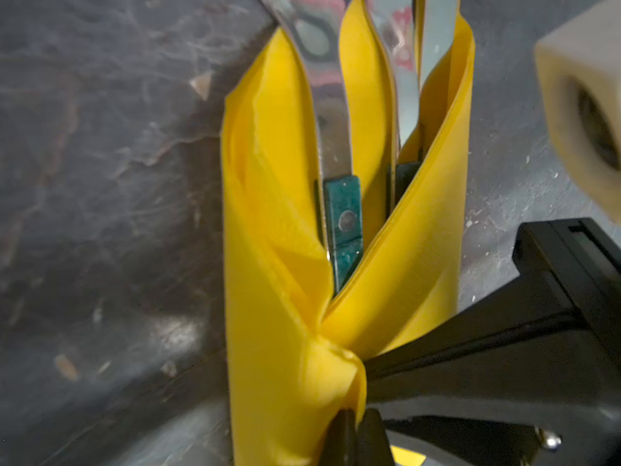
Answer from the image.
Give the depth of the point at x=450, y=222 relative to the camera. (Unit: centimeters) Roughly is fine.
12 cm
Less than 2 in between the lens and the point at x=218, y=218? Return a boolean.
false
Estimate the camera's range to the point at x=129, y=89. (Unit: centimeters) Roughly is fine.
8 cm
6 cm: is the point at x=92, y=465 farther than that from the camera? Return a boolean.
true
